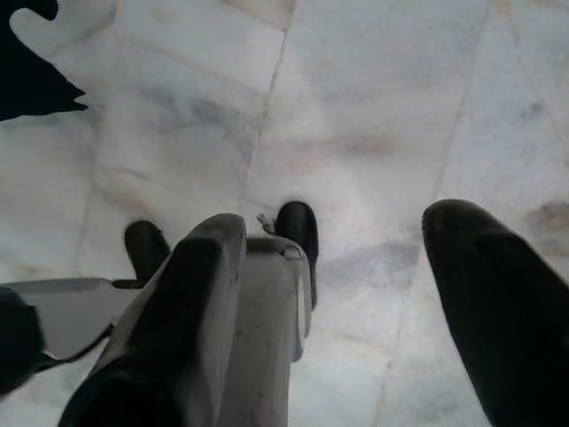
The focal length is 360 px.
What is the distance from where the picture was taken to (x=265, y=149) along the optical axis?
2.049 feet

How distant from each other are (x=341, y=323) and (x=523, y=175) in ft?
1.30

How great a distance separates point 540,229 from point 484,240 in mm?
661

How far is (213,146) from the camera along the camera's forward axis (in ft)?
2.07

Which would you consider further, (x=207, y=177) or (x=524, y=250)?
(x=207, y=177)

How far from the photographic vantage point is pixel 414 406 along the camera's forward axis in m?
0.63

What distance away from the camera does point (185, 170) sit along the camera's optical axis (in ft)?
2.08

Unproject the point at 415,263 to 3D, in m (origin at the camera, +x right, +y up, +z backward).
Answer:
(0.222, -0.095, -0.617)

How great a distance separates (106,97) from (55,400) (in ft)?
1.88

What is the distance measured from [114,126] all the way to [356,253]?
0.48 metres

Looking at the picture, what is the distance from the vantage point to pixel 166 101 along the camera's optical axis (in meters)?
0.63

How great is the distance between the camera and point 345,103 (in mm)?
613

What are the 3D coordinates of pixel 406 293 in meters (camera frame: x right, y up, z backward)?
(0.207, -0.146, -0.619)

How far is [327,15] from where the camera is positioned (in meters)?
0.61

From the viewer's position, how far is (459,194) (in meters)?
0.61

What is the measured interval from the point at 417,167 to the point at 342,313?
28.1 cm

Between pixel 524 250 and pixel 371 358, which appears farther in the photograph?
pixel 371 358

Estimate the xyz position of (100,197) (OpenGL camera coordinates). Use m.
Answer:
(-0.334, 0.018, -0.648)

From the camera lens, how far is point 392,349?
2.051ft

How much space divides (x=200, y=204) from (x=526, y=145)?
0.56 metres
